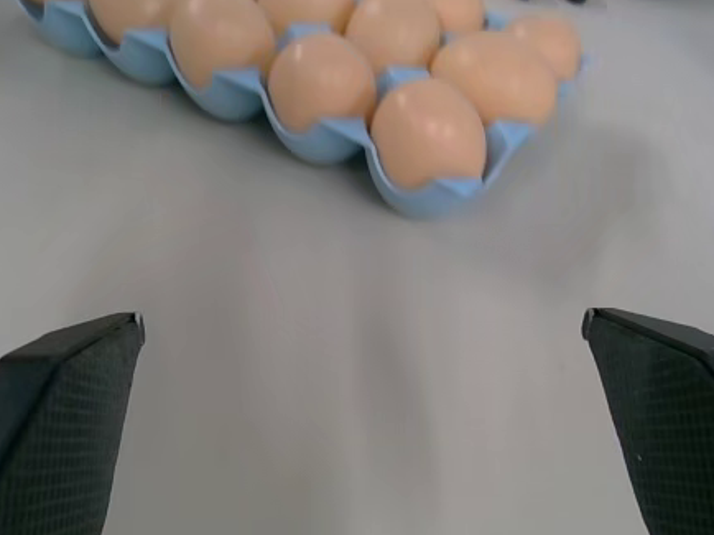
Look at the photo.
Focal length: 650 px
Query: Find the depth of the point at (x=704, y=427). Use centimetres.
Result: The depth is 7.3 centimetres.
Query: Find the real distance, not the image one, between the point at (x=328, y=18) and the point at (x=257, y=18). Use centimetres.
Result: About 3.7 centimetres apart.
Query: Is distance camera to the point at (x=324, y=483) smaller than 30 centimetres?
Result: yep
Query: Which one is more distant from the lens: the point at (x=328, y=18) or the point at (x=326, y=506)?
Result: The point at (x=328, y=18) is more distant.
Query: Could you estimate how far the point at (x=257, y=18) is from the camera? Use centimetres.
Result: Roughly 26.0 centimetres.
